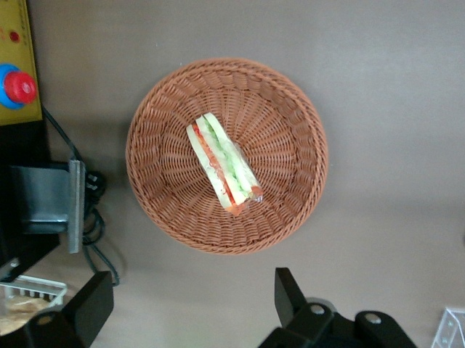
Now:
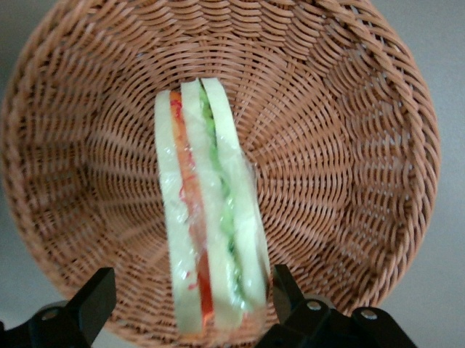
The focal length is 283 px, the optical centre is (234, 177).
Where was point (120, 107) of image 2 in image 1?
[171, 139]
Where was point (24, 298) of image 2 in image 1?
[150, 256]
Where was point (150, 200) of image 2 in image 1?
[197, 179]
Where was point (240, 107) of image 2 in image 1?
[225, 121]
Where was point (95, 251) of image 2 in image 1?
[179, 214]
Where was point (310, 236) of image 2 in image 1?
[283, 172]
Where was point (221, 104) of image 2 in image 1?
[215, 123]
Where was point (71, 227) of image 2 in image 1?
[165, 204]
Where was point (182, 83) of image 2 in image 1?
[196, 119]
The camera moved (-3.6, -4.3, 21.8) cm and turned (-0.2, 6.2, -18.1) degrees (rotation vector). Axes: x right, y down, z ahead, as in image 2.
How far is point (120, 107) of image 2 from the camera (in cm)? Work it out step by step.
Match in image 1: (171, 139)
Lens distortion: small
Corrected for the turn = (171, 139) rotated by (0.2, -6.2, 18.1) degrees = (154, 114)
Shift in x = 154 - 120 = 34 px
Pixels from centre = 154 - 234 = -80 px
Depth = (focal length × move right - pixels from centre × move ahead) / shift = (283 × (-3.6) - (-80) × 21.8) / 34 = (-1018.8 - (-1744)) / 34 = 725.2 / 34 = 21.3 cm
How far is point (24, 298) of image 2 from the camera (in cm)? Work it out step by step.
Match in image 1: (150, 256)
Lens distortion: small
Corrected for the turn = (150, 256) rotated by (0.2, -6.2, 18.1) degrees = (94, 222)
Shift in y = 222 - 298 = -76 px
Pixels from centre = 222 - 177 = 45 px
Depth = (focal length × move down - pixels from centre × move ahead) / shift = (283 × (-4.3) - 45 × 21.8) / (-76) = (-1216.9 - 981) / (-76) = -2197.9 / (-76) = 28.9 cm
